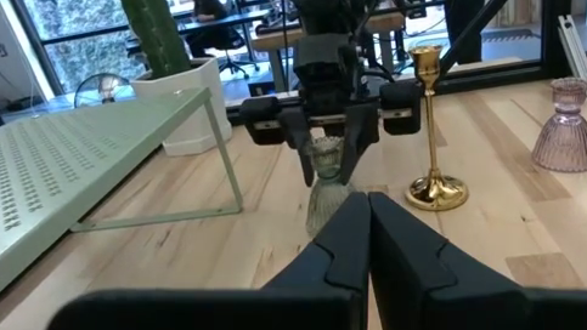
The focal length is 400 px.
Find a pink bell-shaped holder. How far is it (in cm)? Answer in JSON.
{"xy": [566, 147], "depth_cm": 43.3}
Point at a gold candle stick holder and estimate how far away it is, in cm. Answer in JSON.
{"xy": [436, 193], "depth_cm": 42.3}
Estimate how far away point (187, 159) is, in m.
0.676
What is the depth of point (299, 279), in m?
0.060
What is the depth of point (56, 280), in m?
0.420
